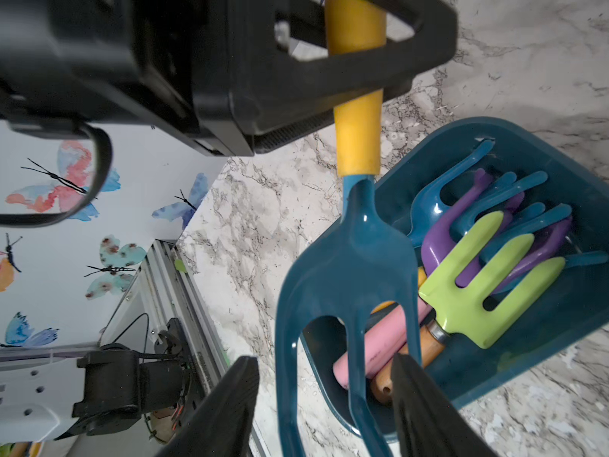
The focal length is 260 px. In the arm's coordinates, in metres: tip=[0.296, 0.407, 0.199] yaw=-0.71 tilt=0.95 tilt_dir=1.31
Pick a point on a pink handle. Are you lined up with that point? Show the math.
Pink handle: pixel (384, 336)
Where the gripper would land if it went straight down: (420, 347)
Error right in the image ≈ -0.020 m
Error up in the image ≈ 0.009 m
Image right, in the arm's axes = (cos(yaw), sin(yaw)) = (cos(-0.71), sin(-0.71)) = (0.758, -0.652)
Image up, in the arm's axes = (-sin(yaw), cos(yaw)) = (0.652, 0.758)
Move = error right * image right + error up * image up = -0.020 * (0.758, -0.652) + 0.009 * (0.652, 0.758) = (-0.009, 0.020) m
New position = tip + move = (0.296, 0.407) + (-0.009, 0.020) = (0.287, 0.427) m
Length of the move = sqrt((-0.009)^2 + 0.020^2) = 0.022 m
Lined up (within 0.02 m)? 0.022 >= 0.02, so no
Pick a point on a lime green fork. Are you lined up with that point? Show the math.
Lime green fork: pixel (463, 293)
Where the gripper would land if it went straight down: (420, 347)
Error right in the image ≈ 0.046 m
Error up in the image ≈ 0.041 m
Image right, in the arm's axes = (cos(yaw), sin(yaw)) = (cos(-0.71), sin(-0.71)) = (0.758, -0.652)
Image up, in the arm's axes = (-sin(yaw), cos(yaw)) = (0.652, 0.758)
Move = error right * image right + error up * image up = 0.046 * (0.758, -0.652) + 0.041 * (0.652, 0.758) = (0.062, 0.001) m
New position = tip + move = (0.296, 0.407) + (0.062, 0.001) = (0.358, 0.408) m
Length of the move = sqrt(0.062^2 + 0.001^2) = 0.062 m
Lined up (within 0.02 m)? 0.062 >= 0.02, so no
